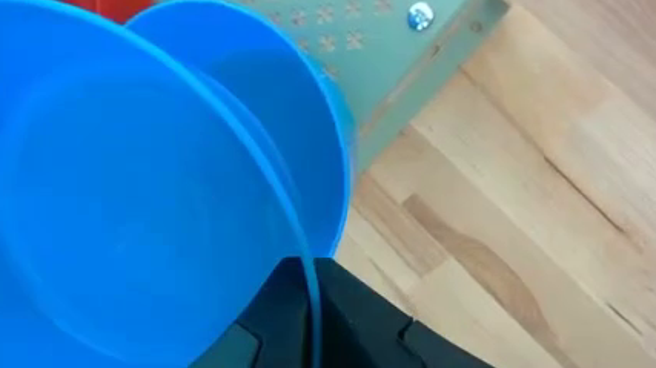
- Would you say pixel (x=513, y=207) sits under 140 millimetres away from the camera? (Y/N)
- N
- What's the z-distance of pixel (x=503, y=2) from the camera? No need to be exact. Spell it out.
- two hundred ninety-six millimetres
- How far back is pixel (x=598, y=221) relative to pixel (x=108, y=220), as seen by the camera? No need to be exact. Spell it out.
- one hundred sixty-five millimetres
- Is pixel (x=626, y=200) or is pixel (x=43, y=276) the farther one from the camera?
- pixel (x=626, y=200)
- What's the range from the camera to pixel (x=473, y=100)? No need to be exact. Spell it out.
- three hundred fourteen millimetres
- So how far is pixel (x=43, y=276) from pixel (x=598, y=221)? No need to be exact. Spell it out.
- two hundred ninety millimetres
- How far apart, point to point, are pixel (x=473, y=100) and pixel (x=626, y=200)? No need to be exact. Spell it out.
- ninety-nine millimetres
